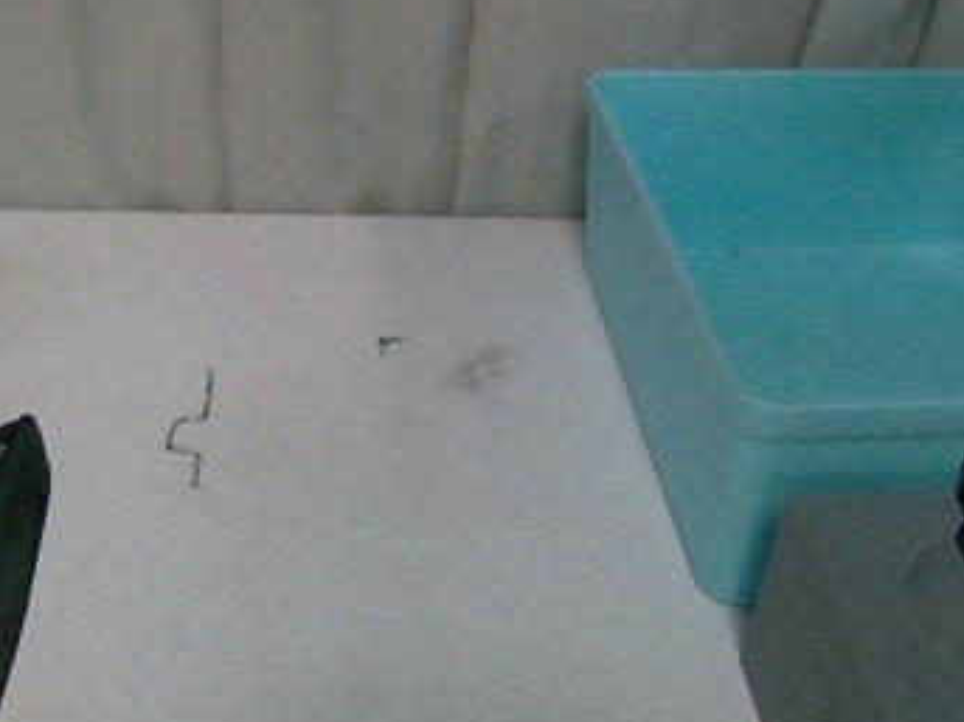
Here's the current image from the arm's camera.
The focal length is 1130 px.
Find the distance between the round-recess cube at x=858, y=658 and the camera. 29.1 centimetres
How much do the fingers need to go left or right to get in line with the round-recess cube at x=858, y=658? right 11.7 centimetres
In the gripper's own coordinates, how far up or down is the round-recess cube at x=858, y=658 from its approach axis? down 18.1 centimetres
